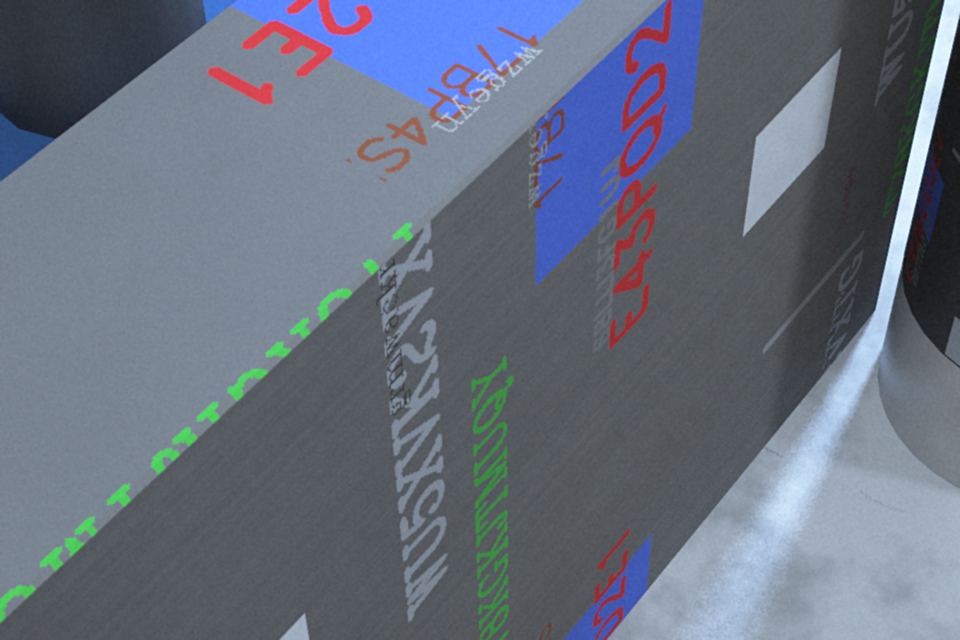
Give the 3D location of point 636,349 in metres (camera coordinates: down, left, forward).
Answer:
(0.006, -0.030, 0.347)

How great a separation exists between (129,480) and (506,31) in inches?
3.80

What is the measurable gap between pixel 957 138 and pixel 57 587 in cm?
24.0

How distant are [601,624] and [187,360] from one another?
0.198 m

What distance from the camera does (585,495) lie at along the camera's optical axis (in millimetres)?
362

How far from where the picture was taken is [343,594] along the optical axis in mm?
288

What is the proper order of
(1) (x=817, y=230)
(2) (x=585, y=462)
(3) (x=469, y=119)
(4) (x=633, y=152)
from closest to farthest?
(3) (x=469, y=119)
(4) (x=633, y=152)
(2) (x=585, y=462)
(1) (x=817, y=230)

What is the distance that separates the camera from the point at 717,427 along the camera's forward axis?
41.6cm

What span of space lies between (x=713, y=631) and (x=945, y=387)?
8.0cm

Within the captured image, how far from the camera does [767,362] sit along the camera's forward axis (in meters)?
0.425

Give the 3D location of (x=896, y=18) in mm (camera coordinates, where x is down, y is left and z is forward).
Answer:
(-64, -88, 385)

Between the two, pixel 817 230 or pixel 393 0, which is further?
pixel 817 230

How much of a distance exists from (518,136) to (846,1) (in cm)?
11.6

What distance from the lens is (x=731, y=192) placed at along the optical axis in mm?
350

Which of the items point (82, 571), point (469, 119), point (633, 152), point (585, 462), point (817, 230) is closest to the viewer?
point (82, 571)

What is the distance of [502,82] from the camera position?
271mm

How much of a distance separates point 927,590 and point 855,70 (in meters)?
0.130

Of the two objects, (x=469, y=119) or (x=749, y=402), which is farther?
(x=749, y=402)

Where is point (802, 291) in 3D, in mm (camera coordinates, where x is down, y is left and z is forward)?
(-7, -75, 422)

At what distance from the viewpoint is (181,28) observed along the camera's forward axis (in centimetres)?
47.9

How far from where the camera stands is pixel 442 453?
0.966ft

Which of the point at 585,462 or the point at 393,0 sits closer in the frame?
the point at 393,0

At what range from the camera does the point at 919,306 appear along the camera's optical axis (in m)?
0.429
